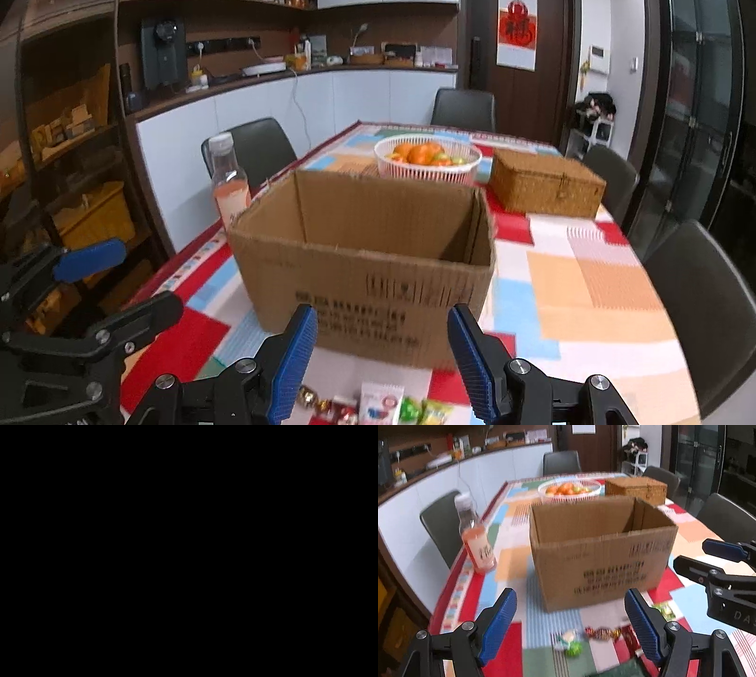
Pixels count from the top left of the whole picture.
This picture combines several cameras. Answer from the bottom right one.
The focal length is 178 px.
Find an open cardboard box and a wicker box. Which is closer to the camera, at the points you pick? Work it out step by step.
Open cardboard box: pixel (601, 550), depth ~ 23.8 cm
Wicker box: pixel (636, 487), depth ~ 61.7 cm
Comparison: 23.8 < 61.7
Answer: open cardboard box
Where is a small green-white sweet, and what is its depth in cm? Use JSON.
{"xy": [573, 645], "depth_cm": 23.2}
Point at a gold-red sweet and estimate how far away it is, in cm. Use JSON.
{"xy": [603, 632], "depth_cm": 25.2}
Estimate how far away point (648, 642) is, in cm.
7.1
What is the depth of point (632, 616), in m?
0.096
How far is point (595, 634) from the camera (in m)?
0.254
